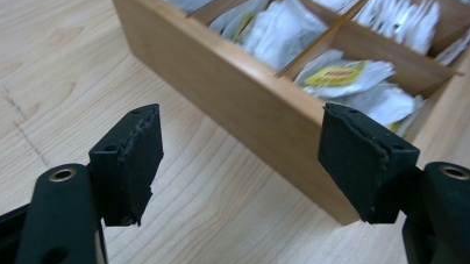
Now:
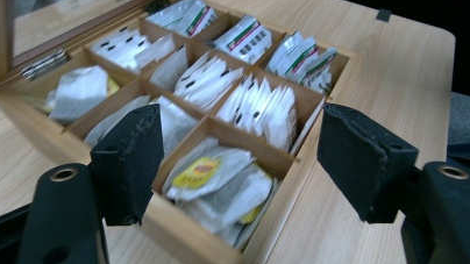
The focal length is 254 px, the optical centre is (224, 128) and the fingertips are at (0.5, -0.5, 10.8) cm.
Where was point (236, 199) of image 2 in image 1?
[374, 110]
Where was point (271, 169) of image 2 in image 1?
[412, 86]
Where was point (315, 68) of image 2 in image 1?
out of view
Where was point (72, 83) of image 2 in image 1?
out of view
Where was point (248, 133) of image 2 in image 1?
[390, 40]
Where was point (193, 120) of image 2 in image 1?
[323, 24]
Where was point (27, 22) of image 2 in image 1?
out of view
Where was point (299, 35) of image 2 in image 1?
out of view
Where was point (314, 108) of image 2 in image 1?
[464, 30]
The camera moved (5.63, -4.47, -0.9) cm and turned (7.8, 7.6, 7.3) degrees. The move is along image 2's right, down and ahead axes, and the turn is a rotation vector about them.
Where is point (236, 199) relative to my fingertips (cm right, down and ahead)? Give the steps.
Same point in image 1: (374, 110)
Lens distortion: small
Without the rotation = (374, 110) rotated by (-7.8, -7.6, -7.3) degrees = (330, 129)
Disparity in x = 330 - 236 = 94 px
Pixels from centre = 330 - 224 = 106 px
Depth = (focal length × move right - pixels from centre × move ahead) / disparity = (254 × 5.63 - 106 × (-0.9)) / 94 = (1430.02 - (-95.4)) / 94 = 1525.42 / 94 = 16.2 cm
Right of the camera = (x - centre x) × depth / focal length = (236 - 224) × 16.2 / 254 = 0.8 cm
Down from the camera = (y - centre y) × depth / focal length = (199 - 128) × 16.2 / 254 = 4.5 cm
From the fingertips = (right, down, depth) - fingertips = (0.8, 4.5, 16.2) - (0.5, -0.5, 10.8) = (0.3, 5.0, 5.4) cm
Between the fingers? no
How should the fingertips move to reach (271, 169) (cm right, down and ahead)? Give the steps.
Same point in image 1: (412, 86)
Lens distortion: small
Without the rotation = (412, 86) rotated by (-7.8, -7.6, -7.3) degrees = (358, 104)
Disparity in x = 358 - 271 = 87 px
Pixels from centre = 358 - 224 = 134 px
Depth = (focal length × move right - pixels from centre × move ahead) / disparity = (254 × 5.63 - 134 × (-0.9)) / 87 = (1430.02 - (-120.6)) / 87 = 1550.62 / 87 = 17.8 cm
Right of the camera = (x - centre x) × depth / focal length = (271 - 224) × 17.8 / 254 = 3.3 cm
Down from the camera = (y - centre y) × depth / focal length = (169 - 128) × 17.8 / 254 = 2.9 cm
From the fingertips = (right, down, depth) - fingertips = (3.3, 2.9, 17.8) - (0.5, -0.5, 10.8) = (2.8, 3.4, 7.0) cm
Between the fingers? no
